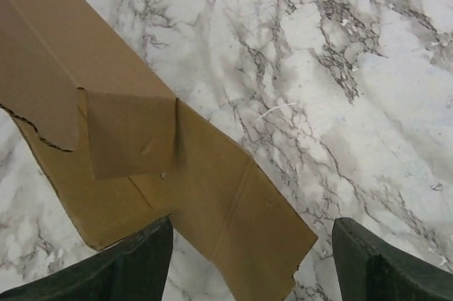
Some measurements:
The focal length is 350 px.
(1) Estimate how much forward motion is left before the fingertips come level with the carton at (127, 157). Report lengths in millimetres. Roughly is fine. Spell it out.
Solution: Thirty-seven millimetres
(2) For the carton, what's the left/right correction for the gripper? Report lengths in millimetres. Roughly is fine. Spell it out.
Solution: Sixty millimetres left
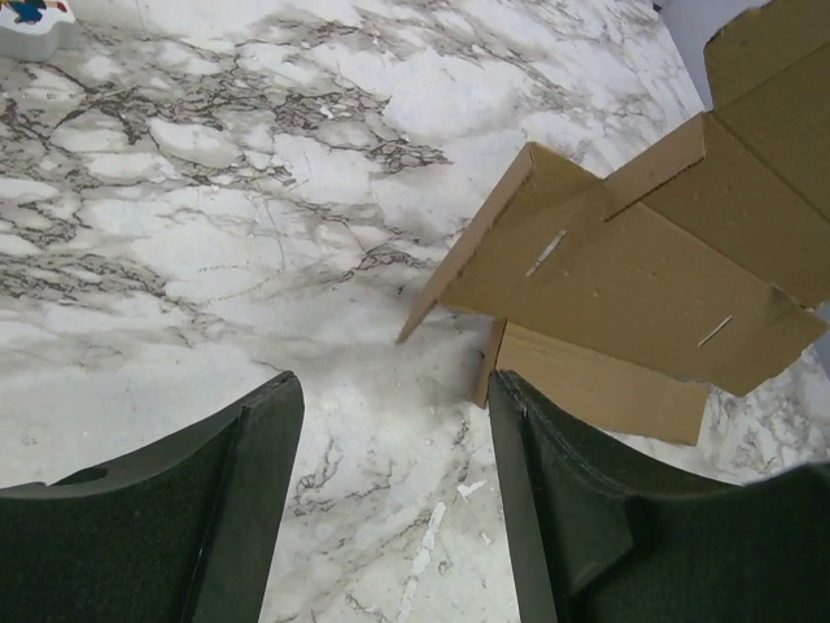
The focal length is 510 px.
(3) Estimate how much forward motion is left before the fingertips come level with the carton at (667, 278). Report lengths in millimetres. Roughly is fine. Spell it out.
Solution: One hundred seven millimetres
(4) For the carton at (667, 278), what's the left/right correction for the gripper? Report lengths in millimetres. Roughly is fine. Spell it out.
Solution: One hundred forty millimetres right
